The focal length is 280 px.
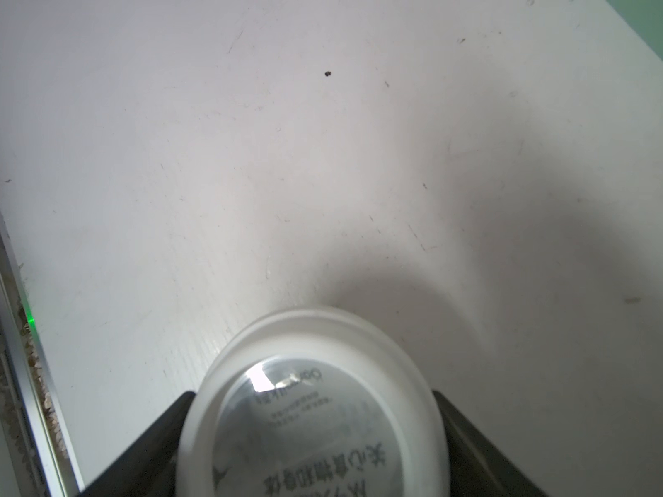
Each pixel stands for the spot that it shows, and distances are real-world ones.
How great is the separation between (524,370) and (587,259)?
62 mm

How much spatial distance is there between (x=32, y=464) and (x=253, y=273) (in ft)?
0.512

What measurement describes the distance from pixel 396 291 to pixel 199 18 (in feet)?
0.668

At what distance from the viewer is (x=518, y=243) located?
0.153m

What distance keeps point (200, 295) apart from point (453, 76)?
186mm

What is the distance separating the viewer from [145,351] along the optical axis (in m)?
0.142

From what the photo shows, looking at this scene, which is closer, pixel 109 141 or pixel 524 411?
pixel 524 411

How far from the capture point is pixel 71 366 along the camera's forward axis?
0.459 ft

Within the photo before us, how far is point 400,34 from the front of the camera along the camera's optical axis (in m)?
0.173

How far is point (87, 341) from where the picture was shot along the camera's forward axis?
0.466 ft

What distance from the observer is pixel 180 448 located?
0.216 ft

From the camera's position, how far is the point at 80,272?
0.148 metres

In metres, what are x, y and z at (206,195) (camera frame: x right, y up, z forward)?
(-0.073, 0.029, 0.156)

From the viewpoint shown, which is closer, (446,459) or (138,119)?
(446,459)

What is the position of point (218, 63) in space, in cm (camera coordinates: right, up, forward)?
(-7.2, 11.0, 17.0)

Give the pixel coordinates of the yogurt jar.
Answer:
(312, 413)

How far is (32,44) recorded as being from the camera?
17.3 centimetres
